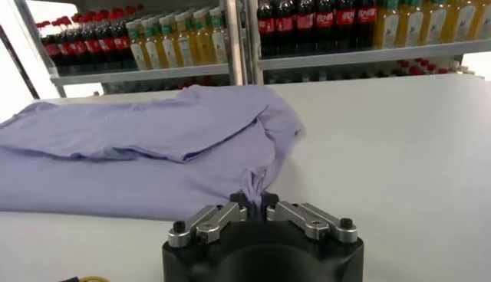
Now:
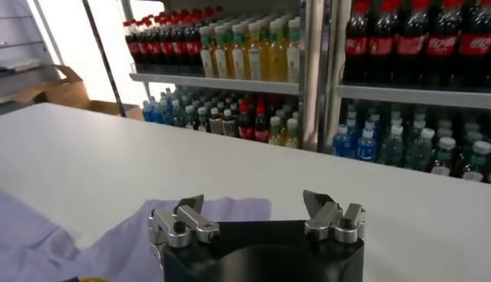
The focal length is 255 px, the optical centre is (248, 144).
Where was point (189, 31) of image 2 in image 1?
[116, 27]
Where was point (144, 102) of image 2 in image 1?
hidden
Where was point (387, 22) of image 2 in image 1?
[286, 5]
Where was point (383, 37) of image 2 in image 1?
[286, 17]
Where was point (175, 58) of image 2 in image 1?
[103, 55]
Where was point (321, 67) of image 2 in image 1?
[243, 44]
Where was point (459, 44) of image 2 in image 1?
[336, 18]
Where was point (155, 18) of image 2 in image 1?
[72, 18]
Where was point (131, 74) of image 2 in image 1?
[53, 79]
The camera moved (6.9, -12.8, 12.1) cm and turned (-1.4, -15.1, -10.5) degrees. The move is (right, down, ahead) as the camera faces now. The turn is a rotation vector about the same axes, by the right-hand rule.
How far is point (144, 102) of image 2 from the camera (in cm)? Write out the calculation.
Match in image 1: hidden, so can't triangulate
Depth by eye ~ 134.8 cm
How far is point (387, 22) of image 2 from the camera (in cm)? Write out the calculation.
Match in image 1: (286, 5)
Lens distortion: small
With the camera's turn undone = (286, 5) rotated by (1.4, 15.1, 10.5) degrees = (389, 0)
Parallax in y = 0 - 22 = -22 px
Pixels from centre = 0 - 144 = -144 px
Depth = (focal length * move down - pixels from centre * move ahead) / parallax = (255 * (-12.8) - (-144) * 12.1) / (-22) = (-3264 - (-1742.4)) / (-22) = -1521.6 / (-22) = 69.2 cm
